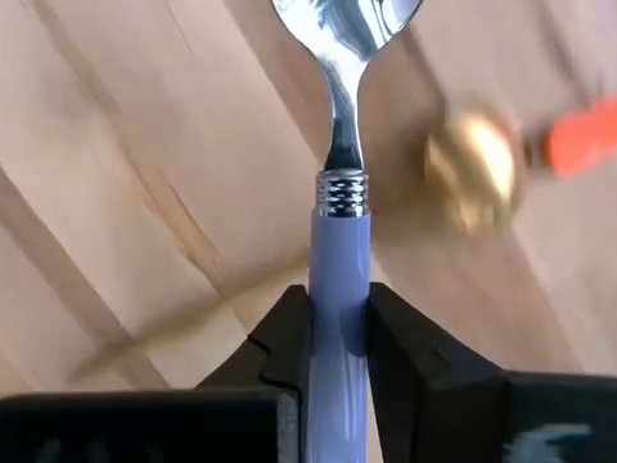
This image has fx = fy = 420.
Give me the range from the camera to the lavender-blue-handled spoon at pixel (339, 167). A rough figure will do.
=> 4 in.
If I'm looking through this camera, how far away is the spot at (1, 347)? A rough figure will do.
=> 6 in.
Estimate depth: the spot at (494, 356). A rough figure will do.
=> 6 in.
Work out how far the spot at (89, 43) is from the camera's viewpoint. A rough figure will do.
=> 5 in.
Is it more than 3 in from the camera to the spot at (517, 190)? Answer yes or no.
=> Yes.
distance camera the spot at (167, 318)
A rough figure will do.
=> 6 in.
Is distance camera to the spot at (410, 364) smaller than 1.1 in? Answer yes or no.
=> No.
